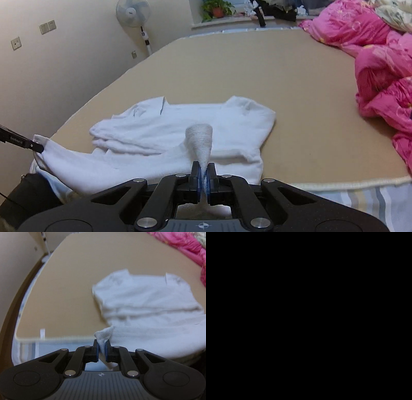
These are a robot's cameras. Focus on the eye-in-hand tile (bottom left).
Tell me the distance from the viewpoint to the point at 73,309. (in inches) 14.6 inches
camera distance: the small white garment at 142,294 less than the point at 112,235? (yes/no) Yes
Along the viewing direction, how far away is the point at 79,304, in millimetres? 382 millimetres
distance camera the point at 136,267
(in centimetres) 51.8 centimetres
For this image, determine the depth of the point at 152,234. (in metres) 1.055 metres
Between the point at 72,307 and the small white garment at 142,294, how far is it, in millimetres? 260 millimetres
